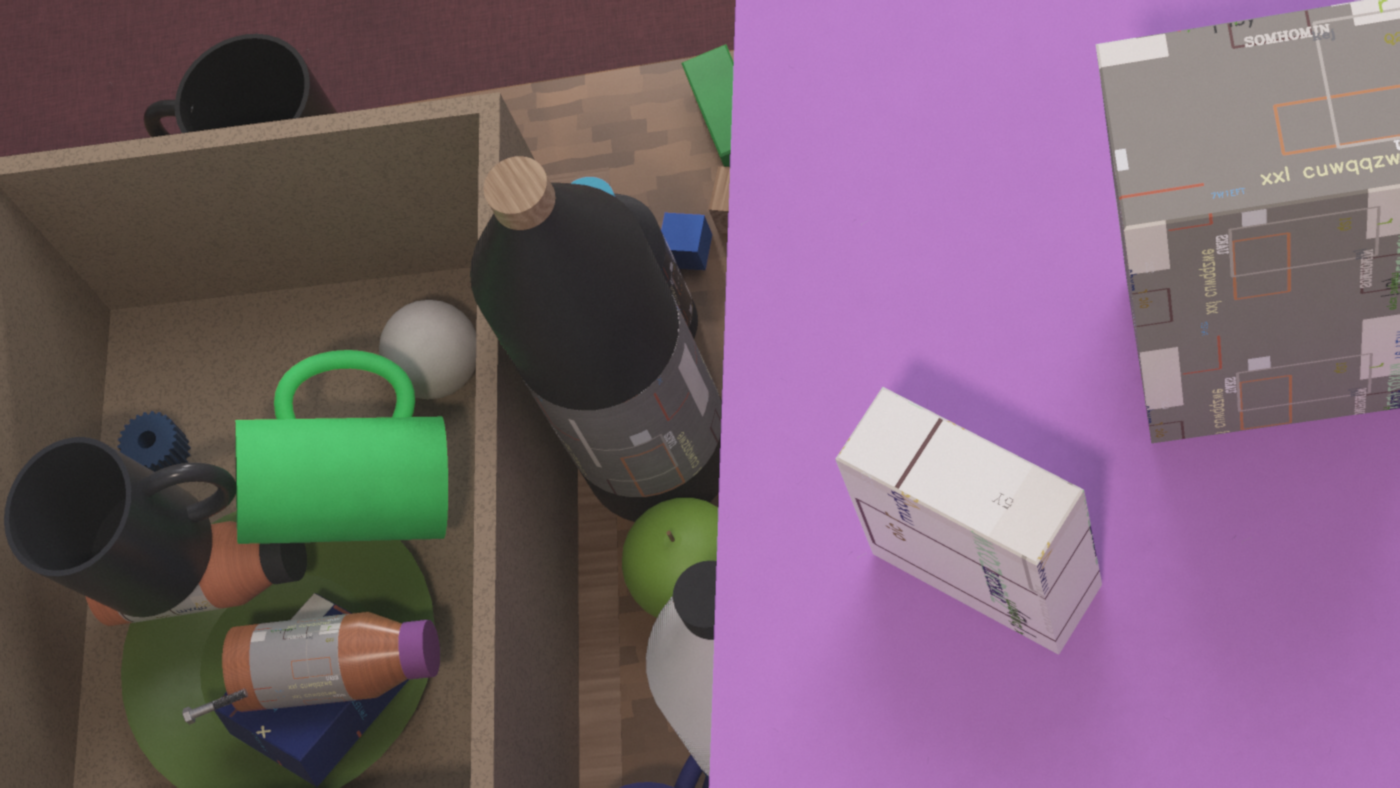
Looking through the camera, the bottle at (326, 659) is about 1.39 m away.
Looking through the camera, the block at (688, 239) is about 1.53 m away.
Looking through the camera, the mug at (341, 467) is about 1.40 m away.
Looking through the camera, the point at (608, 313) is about 1.28 m away.
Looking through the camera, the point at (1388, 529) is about 0.86 m away.
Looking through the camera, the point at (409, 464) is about 1.41 m away.
